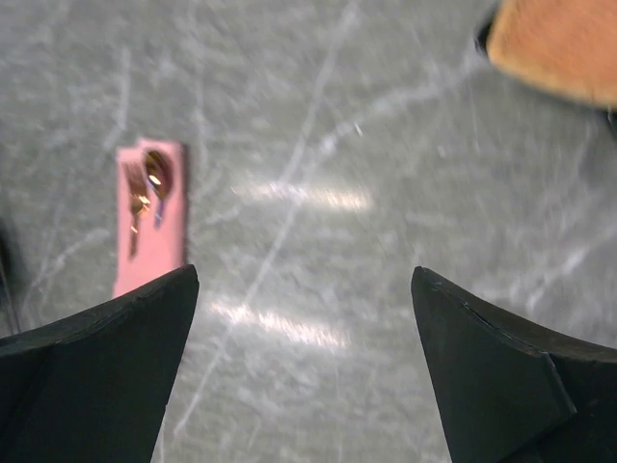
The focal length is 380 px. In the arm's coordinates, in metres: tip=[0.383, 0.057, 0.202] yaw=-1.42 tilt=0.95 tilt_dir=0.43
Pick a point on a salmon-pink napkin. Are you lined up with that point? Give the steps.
Salmon-pink napkin: pixel (159, 255)
Going straight down, the gripper lands at: (395, 256)
Error right in the image ≈ -0.246 m
Error up in the image ≈ -0.002 m
Image right, in the arm's axes = (cos(yaw), sin(yaw)) = (cos(-1.42), sin(-1.42)) = (0.150, -0.989)
Image up, in the arm's axes = (-sin(yaw), cos(yaw)) = (0.989, 0.150)
Move = error right × image right + error up × image up = -0.246 × (0.150, -0.989) + (-0.002) × (0.989, 0.150) = (-0.039, 0.243) m
Target = tip + move = (0.383, 0.057) + (-0.039, 0.243) = (0.344, 0.300) m
Distance to move = √((-0.039)² + 0.243²) = 0.246 m
Lined up (within 0.02 m)? 0.246 ≥ 0.02, so no
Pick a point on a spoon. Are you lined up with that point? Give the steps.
Spoon: pixel (157, 168)
Going straight down, the gripper lands at: (395, 256)
Error right in the image ≈ -0.245 m
Error up in the image ≈ 0.090 m
Image right, in the arm's axes = (cos(yaw), sin(yaw)) = (cos(-1.42), sin(-1.42)) = (0.150, -0.989)
Image up, in the arm's axes = (-sin(yaw), cos(yaw)) = (0.989, 0.150)
Move = error right × image right + error up × image up = -0.245 × (0.150, -0.989) + 0.090 × (0.989, 0.150) = (0.052, 0.256) m
Target = tip + move = (0.383, 0.057) + (0.052, 0.256) = (0.435, 0.313) m
Distance to move = √(0.052² + 0.256²) = 0.261 m
Lined up (within 0.02 m)? 0.261 ≥ 0.02, so no
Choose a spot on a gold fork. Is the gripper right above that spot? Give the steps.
Gold fork: pixel (138, 192)
Going straight down, the gripper lands at: (395, 256)
Error right in the image ≈ -0.281 m
Error up in the image ≈ 0.067 m
Image right, in the arm's axes = (cos(yaw), sin(yaw)) = (cos(-1.42), sin(-1.42)) = (0.150, -0.989)
Image up, in the arm's axes = (-sin(yaw), cos(yaw)) = (0.989, 0.150)
Move = error right × image right + error up × image up = -0.281 × (0.150, -0.989) + 0.067 × (0.989, 0.150) = (0.024, 0.288) m
Target = tip + move = (0.383, 0.057) + (0.024, 0.288) = (0.407, 0.345) m
Distance to move = √(0.024² + 0.288²) = 0.289 m
Lined up (within 0.02 m)? 0.289 ≥ 0.02, so no
